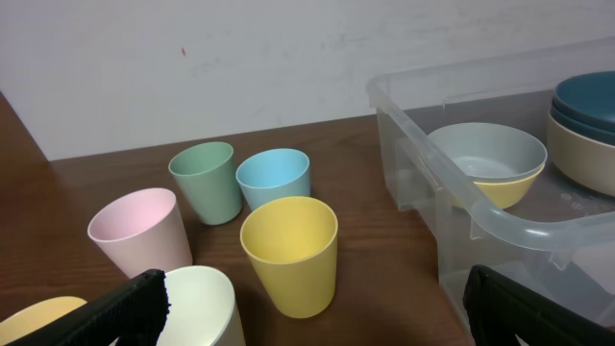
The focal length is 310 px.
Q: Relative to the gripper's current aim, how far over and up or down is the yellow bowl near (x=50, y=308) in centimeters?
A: 17.7 cm left, 10.4 cm down.
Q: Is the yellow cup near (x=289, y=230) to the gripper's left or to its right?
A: Left.
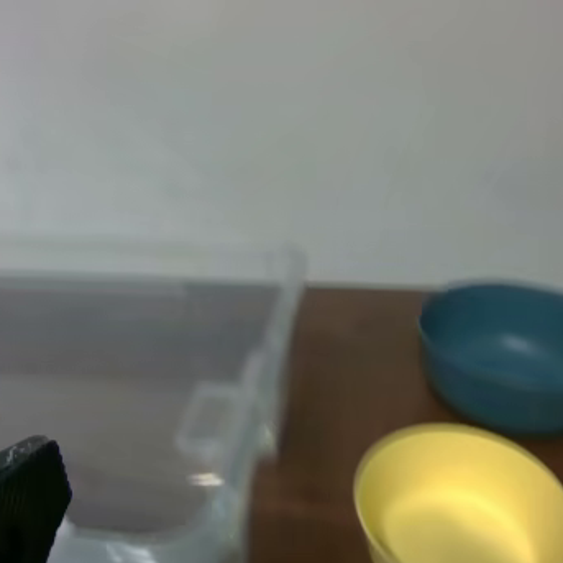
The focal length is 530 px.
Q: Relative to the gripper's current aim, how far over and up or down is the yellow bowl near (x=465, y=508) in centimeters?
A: 9.7 cm right, 19.5 cm down.
